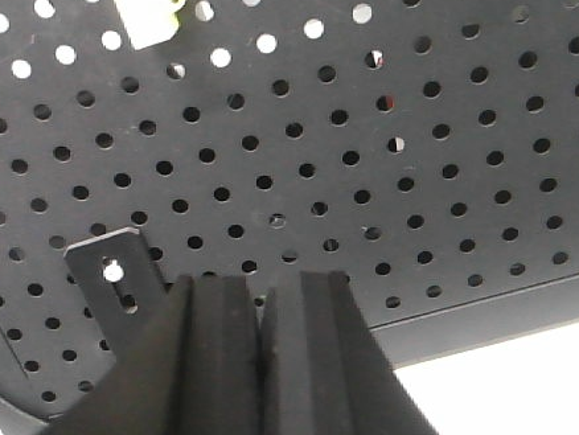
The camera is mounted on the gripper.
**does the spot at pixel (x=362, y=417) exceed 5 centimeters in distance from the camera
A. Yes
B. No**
A

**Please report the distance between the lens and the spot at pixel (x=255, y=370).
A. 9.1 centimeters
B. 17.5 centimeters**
A

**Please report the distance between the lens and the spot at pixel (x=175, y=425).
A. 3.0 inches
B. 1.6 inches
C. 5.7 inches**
A

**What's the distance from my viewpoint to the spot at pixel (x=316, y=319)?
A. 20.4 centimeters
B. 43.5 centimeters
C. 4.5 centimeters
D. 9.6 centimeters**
D

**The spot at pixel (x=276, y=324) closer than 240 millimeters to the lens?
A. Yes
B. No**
A

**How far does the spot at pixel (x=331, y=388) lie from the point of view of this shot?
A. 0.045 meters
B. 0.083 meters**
B

